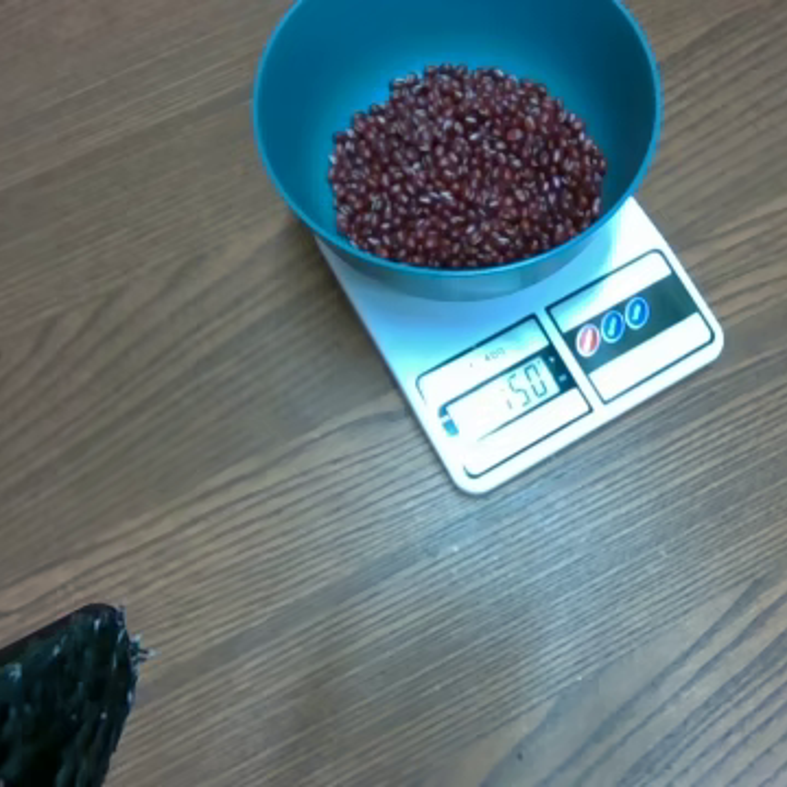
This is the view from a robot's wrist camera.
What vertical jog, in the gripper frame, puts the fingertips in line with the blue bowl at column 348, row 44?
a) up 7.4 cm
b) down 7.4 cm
a) up 7.4 cm
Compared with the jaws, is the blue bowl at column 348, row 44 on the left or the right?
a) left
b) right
a) left
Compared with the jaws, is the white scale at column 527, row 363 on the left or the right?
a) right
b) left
a) right
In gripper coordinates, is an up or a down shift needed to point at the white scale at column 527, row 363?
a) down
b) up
a) down
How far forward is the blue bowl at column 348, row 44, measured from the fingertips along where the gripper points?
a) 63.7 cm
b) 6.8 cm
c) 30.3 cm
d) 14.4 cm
c) 30.3 cm
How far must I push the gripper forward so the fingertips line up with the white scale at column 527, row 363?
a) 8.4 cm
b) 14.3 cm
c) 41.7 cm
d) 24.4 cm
d) 24.4 cm
